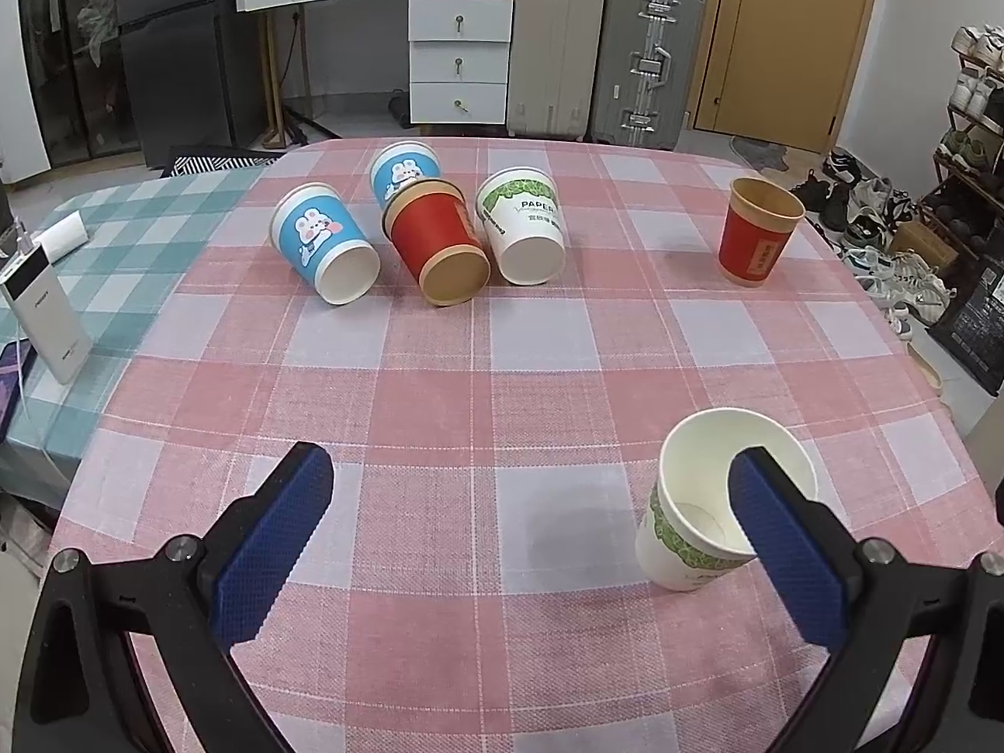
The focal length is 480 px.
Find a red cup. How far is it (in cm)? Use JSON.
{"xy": [427, 226], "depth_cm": 35.0}
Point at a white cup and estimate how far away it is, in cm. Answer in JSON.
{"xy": [518, 205], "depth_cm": 37.9}
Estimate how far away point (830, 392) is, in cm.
32.8
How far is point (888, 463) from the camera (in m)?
0.28
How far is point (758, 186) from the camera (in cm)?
41.6
